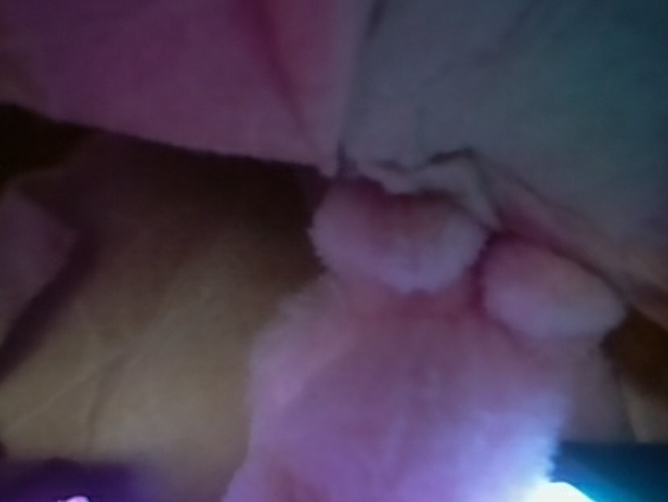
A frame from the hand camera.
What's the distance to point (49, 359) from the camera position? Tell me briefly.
6.2 cm or so.
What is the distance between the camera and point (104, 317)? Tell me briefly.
Somewhere near 6.5 cm.
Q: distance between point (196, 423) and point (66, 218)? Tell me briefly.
About 3.0 cm, straight-line.
